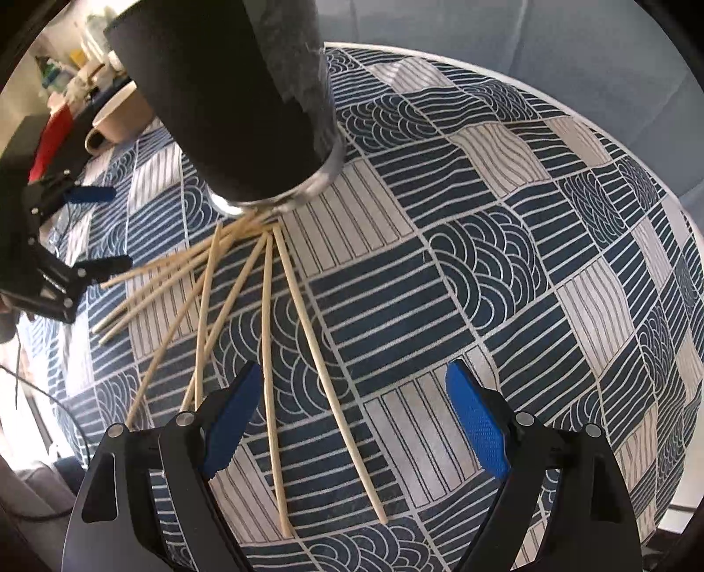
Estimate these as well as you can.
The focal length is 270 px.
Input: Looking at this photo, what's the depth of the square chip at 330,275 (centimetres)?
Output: This image doesn't seem to have a square chip in it.
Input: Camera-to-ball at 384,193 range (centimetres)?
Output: This photo doesn't show any ball.
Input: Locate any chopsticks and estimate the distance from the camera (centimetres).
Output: 269,335, 15.1 centimeters
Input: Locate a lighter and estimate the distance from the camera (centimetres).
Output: I can't answer that: there isn't a lighter in the photo.
